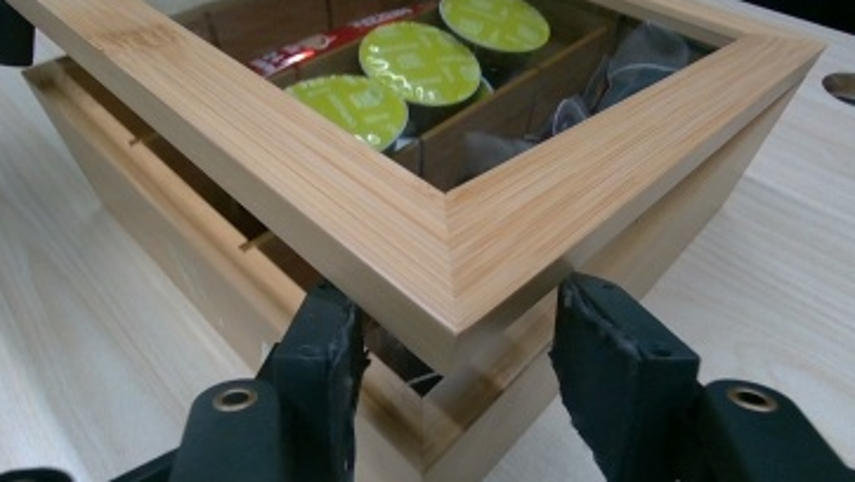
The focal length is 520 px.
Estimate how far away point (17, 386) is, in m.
0.20
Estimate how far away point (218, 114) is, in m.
0.10
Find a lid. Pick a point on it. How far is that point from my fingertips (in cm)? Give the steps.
Where the fingertips would meet: pixel (455, 306), depth ≈ 11.2 cm
Lid: pixel (414, 57), depth ≈ 21.9 cm
Ahead = object depth - fingertip depth = 21.9 - 11.2 = 10.7 cm
Right of the fingertips ≈ -0.9 cm
Down from the fingertips ≈ -10.0 cm
Distance = sqrt(ahead^2 + right^2 + down^2) = sqrt(10.7^2 + (-0.9)^2 + (-10.0)^2) = 14.7 cm
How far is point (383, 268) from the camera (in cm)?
7.8
